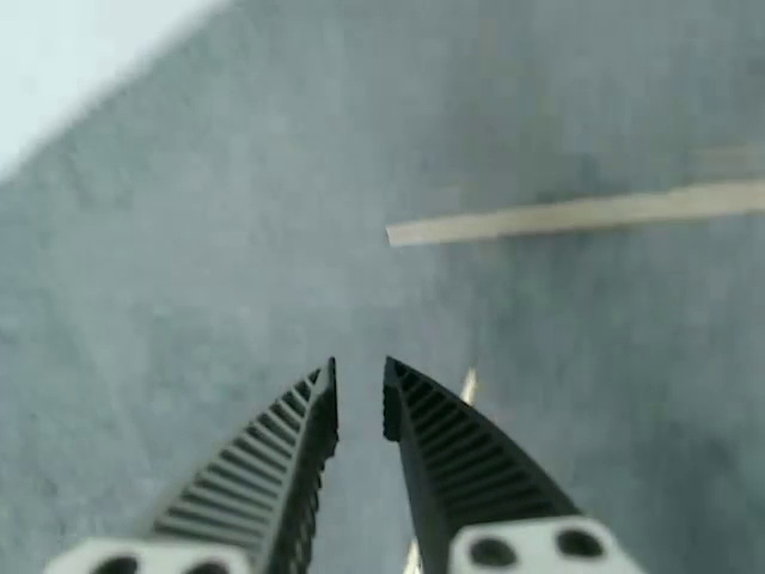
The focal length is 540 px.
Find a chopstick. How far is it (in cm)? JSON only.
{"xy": [574, 217], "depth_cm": 26.7}
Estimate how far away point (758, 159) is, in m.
0.249
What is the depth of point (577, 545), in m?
0.074
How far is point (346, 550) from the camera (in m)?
0.286
